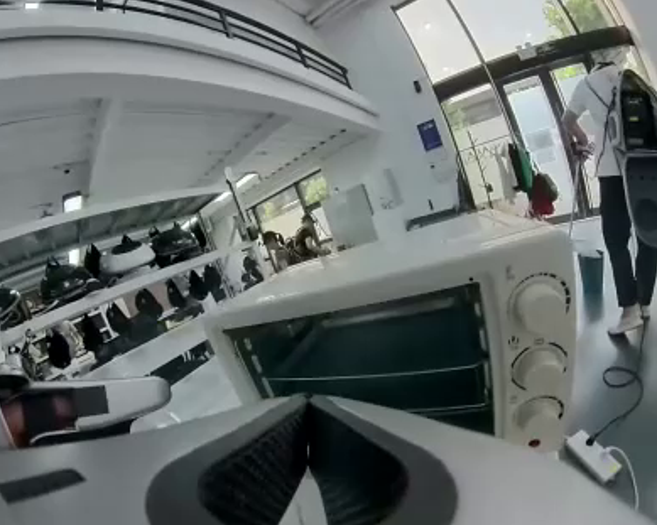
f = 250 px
Input: Find an oven. Give the pixel, then the depth in m.
Output: (443, 326), 0.25 m
Input: How far from the camera would you say the spot at (504, 130) is? Report lengths in m.
Output: 3.25
